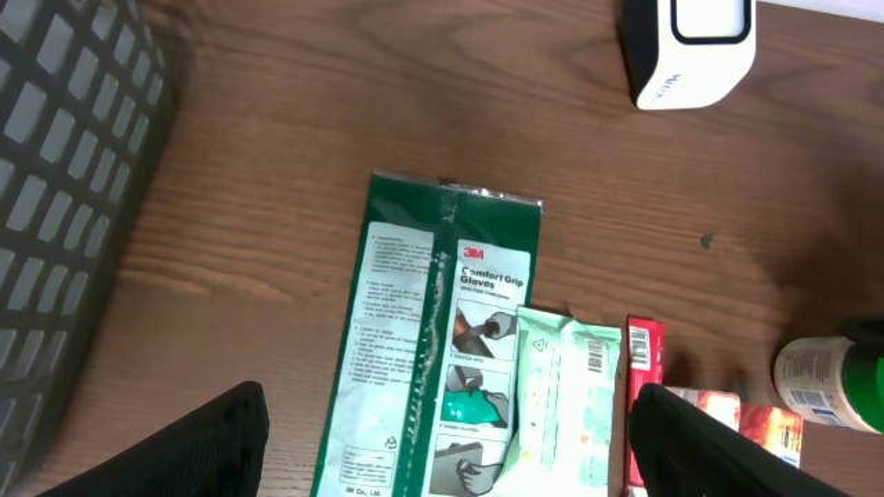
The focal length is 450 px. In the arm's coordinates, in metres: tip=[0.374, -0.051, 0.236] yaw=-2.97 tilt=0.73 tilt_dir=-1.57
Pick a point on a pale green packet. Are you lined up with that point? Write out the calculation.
Pale green packet: at (569, 349)
Where the gripper would land if it went straight down: (394, 380)
Gap right in the picture ≈ 0.127 m
Gap up in the picture ≈ 0.023 m
Picture right, in the arm's axes = (cos(yaw), sin(yaw)) = (cos(-2.97), sin(-2.97)) = (-0.985, -0.171)
Picture up, in the arm's axes = (-sin(yaw), cos(yaw)) = (0.171, -0.985)
Move = gap right × picture right + gap up × picture up = 0.127 × (-0.985, -0.171) + 0.023 × (0.171, -0.985) = (-0.121, -0.044) m
New position = tip + move = (0.374, -0.051) + (-0.121, -0.044) = (0.253, -0.095) m
Distance to move = √((-0.121)² + (-0.044)²) = 0.129 m
Lined up (within 0.02 m)? 0.129 ≥ 0.02, so no
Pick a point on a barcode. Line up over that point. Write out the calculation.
Barcode: at (640, 337)
Where the gripper would land if it went straight down: (394, 380)
Gap right in the picture ≈ 0.192 m
Gap up in the picture ≈ 0.034 m
Picture right, in the arm's axes = (cos(yaw), sin(yaw)) = (cos(-2.97), sin(-2.97)) = (-0.985, -0.171)
Picture up, in the arm's axes = (-sin(yaw), cos(yaw)) = (0.171, -0.985)
Move = gap right × picture right + gap up × picture up = 0.192 × (-0.985, -0.171) + 0.034 × (0.171, -0.985) = (-0.183, -0.066) m
New position = tip + move = (0.374, -0.051) + (-0.183, -0.066) = (0.191, -0.117) m
Distance to move = √((-0.183)² + (-0.066)²) = 0.195 m
Lined up to begin with (within 0.02 m)? 0.195 ≥ 0.02, so no
